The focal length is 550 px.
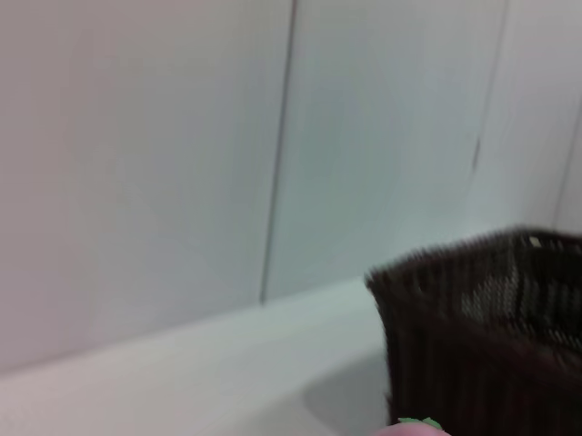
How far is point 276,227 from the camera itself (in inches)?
23.78

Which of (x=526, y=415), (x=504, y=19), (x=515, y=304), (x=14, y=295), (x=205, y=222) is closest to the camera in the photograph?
(x=526, y=415)

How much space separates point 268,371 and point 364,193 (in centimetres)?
26.9

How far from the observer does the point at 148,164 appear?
47.8 cm

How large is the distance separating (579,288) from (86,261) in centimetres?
50.5

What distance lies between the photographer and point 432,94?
71.0cm

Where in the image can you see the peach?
(414, 429)

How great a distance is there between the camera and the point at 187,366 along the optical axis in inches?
19.65

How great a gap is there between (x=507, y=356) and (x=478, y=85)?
53.0cm

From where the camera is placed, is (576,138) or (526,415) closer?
(526,415)

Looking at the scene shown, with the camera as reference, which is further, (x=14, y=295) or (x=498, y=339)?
(x=14, y=295)

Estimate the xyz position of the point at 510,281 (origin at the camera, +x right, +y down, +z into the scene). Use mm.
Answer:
(249, 67, 616)

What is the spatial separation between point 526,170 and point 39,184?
79.8cm

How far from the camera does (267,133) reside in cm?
55.4

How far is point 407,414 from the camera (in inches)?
16.60

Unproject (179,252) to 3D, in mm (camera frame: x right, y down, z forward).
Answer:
(-100, 31, 529)

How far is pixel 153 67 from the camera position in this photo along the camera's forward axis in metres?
0.453

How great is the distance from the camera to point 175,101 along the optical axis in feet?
1.561
